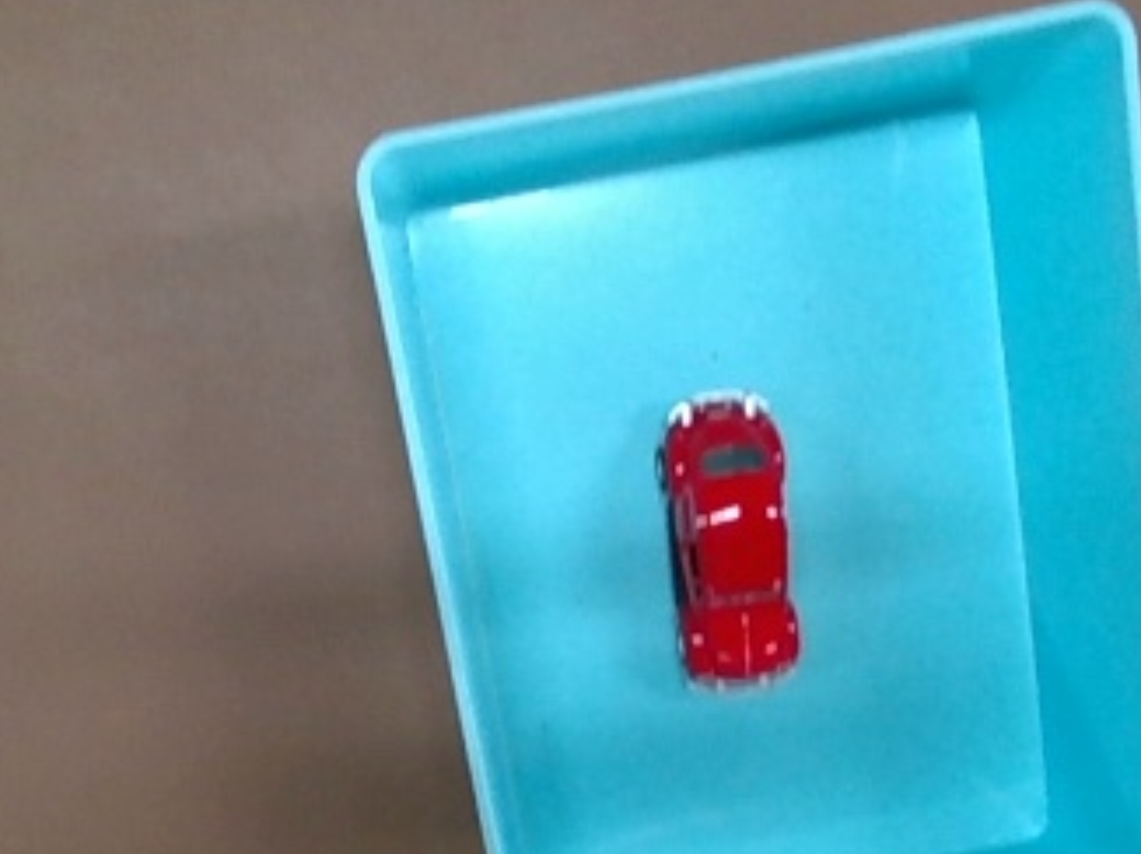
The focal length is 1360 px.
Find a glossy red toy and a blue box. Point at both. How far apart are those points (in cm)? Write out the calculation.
Glossy red toy: at (719, 463), depth ≈ 49.9 cm
Blue box: at (890, 236), depth ≈ 51.0 cm
Difference across the image ≈ 11.0 cm
Depth difference = 51.0 − 49.9 = 1.1 cm
Distance = √(difference across the image² + depth difference²) = √(11.0² + 1.1²) = 11.1 cm
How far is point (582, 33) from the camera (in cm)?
49.3
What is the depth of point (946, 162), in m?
0.50
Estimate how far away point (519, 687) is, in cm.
54.6
